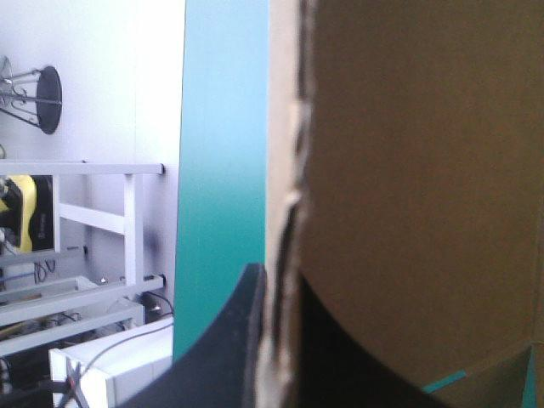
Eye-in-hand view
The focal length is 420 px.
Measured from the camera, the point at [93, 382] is 1.42 m away.
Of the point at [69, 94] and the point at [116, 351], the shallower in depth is the point at [116, 351].
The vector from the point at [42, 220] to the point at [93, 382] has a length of 2.03 m.
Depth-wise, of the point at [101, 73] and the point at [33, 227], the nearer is the point at [101, 73].
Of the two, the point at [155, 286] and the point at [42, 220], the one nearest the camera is the point at [155, 286].
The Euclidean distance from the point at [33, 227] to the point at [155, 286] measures 1.59 m.
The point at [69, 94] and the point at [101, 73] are 0.50 m apart.
